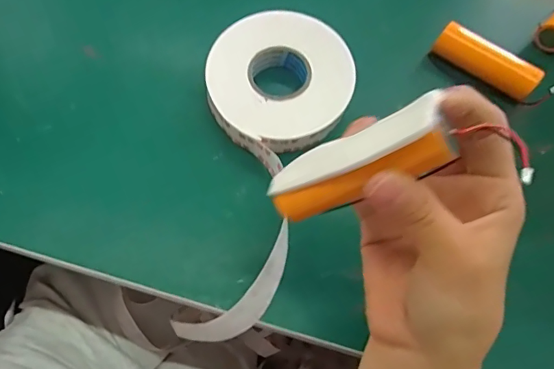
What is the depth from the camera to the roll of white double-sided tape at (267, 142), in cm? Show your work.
Edge pixels: (286, 9), (246, 333)
Physical span across the view: about 22.0 cm
Span in pixels = sqrt((286 - 246)^2 + (333 - 9)^2) = 326 px
Focal length: about 450 px
Depth = focal length * physical span / span in pixels = 450 * 22.0 / 326 = 30.4 cm
